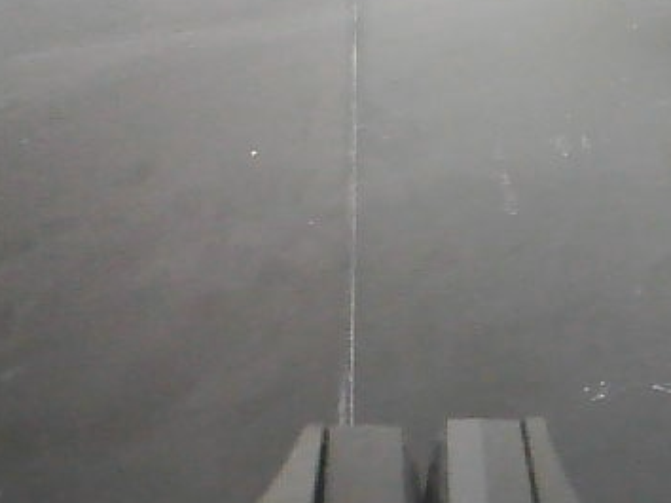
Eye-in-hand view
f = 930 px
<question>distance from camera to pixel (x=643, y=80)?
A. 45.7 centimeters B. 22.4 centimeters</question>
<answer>A</answer>
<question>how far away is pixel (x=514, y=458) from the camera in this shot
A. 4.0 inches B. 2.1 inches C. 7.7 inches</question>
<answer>A</answer>
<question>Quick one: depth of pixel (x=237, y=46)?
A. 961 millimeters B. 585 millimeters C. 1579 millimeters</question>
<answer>B</answer>
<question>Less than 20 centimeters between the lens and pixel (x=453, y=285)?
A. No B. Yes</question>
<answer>A</answer>
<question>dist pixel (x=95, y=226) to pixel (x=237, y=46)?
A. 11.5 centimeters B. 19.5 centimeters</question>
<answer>B</answer>
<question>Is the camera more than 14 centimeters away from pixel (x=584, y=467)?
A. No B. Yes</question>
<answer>B</answer>
